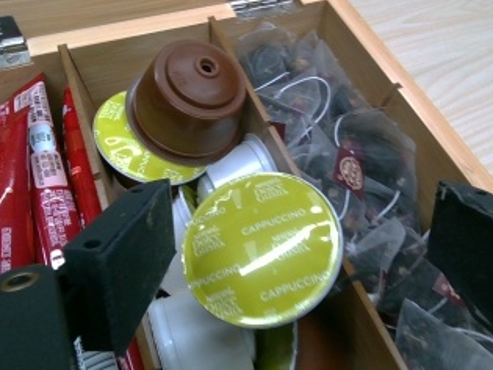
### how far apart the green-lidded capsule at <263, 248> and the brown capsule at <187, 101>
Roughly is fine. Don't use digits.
six centimetres

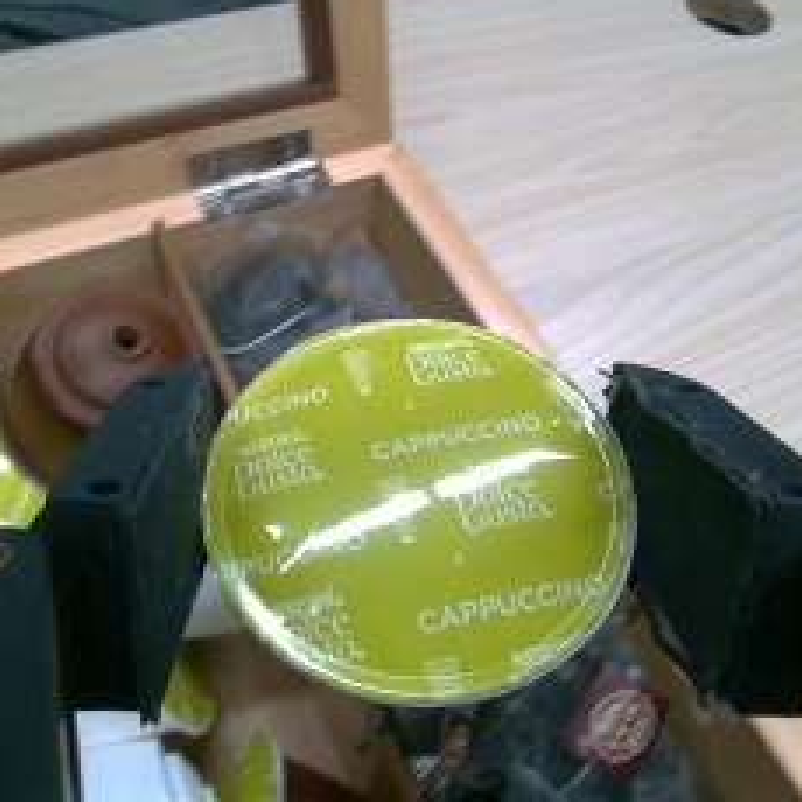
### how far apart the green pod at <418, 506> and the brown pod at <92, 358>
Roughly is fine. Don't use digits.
ten centimetres

